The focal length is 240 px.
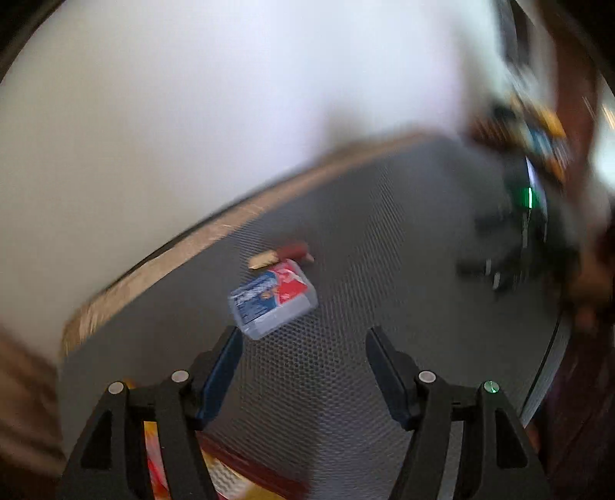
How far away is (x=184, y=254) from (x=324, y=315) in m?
0.27

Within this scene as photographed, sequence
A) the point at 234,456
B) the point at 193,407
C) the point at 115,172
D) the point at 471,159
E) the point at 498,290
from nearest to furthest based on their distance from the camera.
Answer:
the point at 193,407 → the point at 234,456 → the point at 498,290 → the point at 115,172 → the point at 471,159

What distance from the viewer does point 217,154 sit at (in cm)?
39.2

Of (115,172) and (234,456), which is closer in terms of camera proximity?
(234,456)

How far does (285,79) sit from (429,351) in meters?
0.51

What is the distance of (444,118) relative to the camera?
0.64 meters

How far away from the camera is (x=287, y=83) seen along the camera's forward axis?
0.37m

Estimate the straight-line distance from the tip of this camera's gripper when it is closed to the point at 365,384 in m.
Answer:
0.11

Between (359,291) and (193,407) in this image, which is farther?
(359,291)

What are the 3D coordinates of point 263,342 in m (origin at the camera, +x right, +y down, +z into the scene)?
(-0.043, 0.084, 0.243)

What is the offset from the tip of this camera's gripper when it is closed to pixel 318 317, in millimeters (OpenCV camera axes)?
(17, 23, 118)

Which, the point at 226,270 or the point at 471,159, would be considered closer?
the point at 226,270

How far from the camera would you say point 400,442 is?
14.8 centimetres

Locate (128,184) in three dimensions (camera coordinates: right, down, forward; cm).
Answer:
(-31.6, -14.4, 32.0)

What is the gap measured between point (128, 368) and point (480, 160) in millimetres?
778

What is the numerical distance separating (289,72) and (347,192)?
28.1 cm

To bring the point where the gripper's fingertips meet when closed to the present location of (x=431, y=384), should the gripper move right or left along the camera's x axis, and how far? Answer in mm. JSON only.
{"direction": "right", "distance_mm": 45}

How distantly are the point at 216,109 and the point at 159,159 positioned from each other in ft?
0.45

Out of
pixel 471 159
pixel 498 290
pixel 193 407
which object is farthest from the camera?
pixel 471 159

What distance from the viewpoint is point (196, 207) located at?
43.1cm

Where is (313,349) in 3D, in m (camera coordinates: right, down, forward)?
(0.011, 0.086, 0.227)

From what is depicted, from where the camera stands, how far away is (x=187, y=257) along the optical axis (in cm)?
36.3

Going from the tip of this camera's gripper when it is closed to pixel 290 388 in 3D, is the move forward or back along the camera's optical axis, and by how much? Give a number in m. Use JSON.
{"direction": "forward", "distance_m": 0.074}

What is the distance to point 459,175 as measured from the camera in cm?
35.8

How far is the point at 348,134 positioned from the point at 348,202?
0.913 feet

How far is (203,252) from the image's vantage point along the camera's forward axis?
35.9 centimetres

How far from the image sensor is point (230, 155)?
16.05 inches
